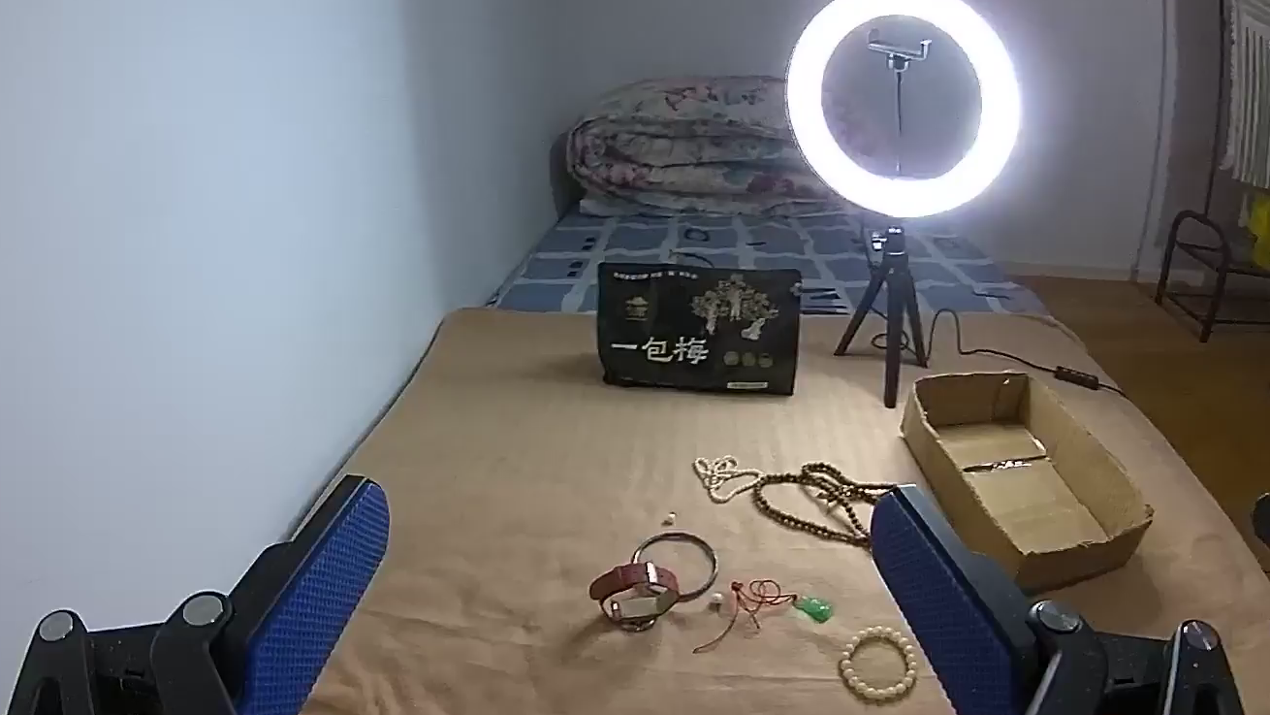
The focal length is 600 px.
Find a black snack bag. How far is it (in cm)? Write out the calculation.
Position in the image: (705, 329)
Edges: (597, 323), (798, 333)
Size in the image = √((798 − 597)² + (333 − 323)²) = 201 px
Actual size ≈ 23.2 cm
Distance from the camera = focal length × actual size / size in the image = 600 × 23.2 / 201 = 69.3 cm
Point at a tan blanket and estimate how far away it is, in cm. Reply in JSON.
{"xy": [473, 700], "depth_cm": 34.1}
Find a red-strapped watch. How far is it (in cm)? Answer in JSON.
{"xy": [634, 596], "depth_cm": 42.4}
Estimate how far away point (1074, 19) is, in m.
1.404
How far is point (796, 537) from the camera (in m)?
0.470
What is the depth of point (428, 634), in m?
0.391
